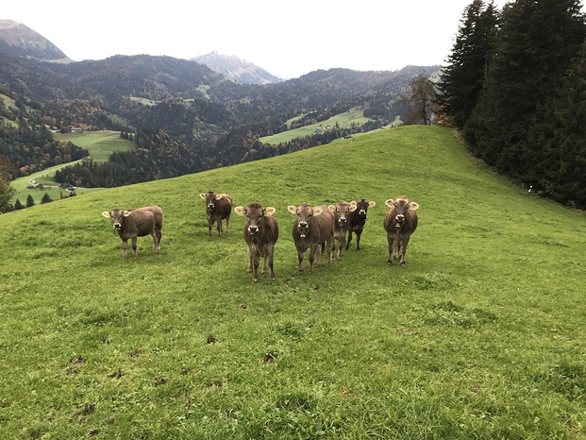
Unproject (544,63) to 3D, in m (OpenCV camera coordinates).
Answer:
(30.57, -18.95, 41.15)

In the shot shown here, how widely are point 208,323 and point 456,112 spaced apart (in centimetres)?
6319

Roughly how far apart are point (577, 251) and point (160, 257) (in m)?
23.6

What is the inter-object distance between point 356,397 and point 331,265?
29.5 ft

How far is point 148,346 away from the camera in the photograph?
8113 mm

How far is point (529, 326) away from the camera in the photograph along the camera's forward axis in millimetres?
9460

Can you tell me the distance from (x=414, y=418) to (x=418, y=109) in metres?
75.3

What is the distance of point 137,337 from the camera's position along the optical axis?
8.57m

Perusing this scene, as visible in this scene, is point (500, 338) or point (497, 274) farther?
point (497, 274)

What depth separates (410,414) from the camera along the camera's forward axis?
19.3ft

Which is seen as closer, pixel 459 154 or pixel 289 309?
pixel 289 309

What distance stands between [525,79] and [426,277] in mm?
41655

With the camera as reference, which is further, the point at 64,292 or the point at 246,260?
the point at 246,260

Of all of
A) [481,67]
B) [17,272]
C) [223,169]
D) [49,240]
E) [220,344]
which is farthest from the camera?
[481,67]

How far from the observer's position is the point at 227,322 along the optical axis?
9404 mm

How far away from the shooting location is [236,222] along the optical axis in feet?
74.7

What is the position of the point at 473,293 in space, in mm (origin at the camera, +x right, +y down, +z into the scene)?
(6522, 2651, 12120)

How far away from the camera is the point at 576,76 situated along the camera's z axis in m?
34.4

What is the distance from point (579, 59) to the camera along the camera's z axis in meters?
35.5

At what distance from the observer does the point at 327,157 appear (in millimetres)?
42116

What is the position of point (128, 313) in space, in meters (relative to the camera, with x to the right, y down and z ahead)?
(-4.92, 2.82, 9.89)

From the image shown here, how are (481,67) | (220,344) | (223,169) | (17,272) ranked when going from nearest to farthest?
(220,344) < (17,272) < (223,169) < (481,67)

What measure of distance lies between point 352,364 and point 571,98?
134ft
